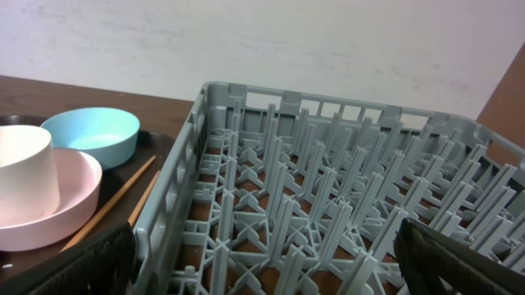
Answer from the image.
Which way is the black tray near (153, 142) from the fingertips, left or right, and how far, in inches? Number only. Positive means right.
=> -6.8
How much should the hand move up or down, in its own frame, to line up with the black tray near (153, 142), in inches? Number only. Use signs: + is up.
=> -4.0
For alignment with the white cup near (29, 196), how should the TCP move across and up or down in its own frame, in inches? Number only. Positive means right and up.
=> (-8.1, -2.7)
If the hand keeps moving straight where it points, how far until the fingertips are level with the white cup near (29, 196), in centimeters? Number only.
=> 12.3
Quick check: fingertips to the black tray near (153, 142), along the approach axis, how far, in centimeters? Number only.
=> 31.8
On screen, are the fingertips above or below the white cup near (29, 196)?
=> below
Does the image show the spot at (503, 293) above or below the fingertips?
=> below
